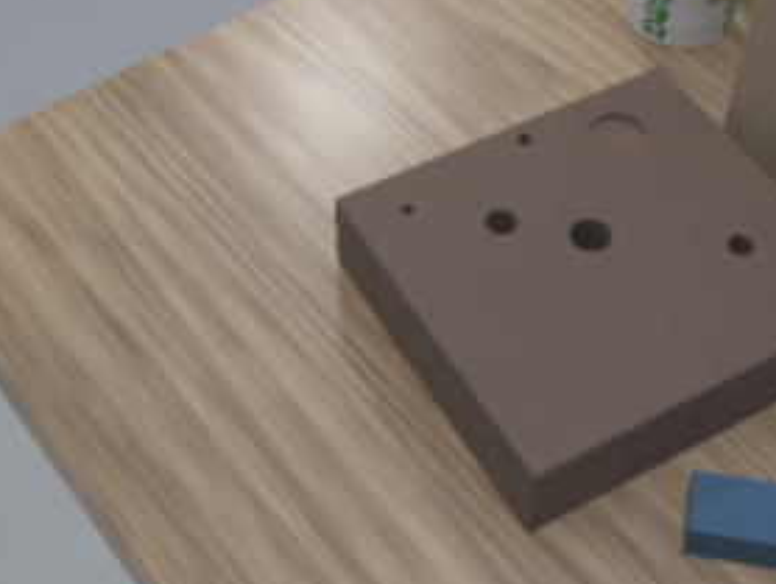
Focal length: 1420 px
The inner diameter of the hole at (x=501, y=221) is 14 mm.
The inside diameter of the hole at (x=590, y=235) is 17 mm.
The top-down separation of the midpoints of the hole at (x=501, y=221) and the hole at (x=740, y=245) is 93 mm.
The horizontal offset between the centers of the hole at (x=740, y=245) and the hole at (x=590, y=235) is 58 mm.
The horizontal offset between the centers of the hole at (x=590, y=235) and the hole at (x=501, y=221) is 35 mm.
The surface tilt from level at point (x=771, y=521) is 0 degrees.
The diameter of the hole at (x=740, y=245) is 11 mm.
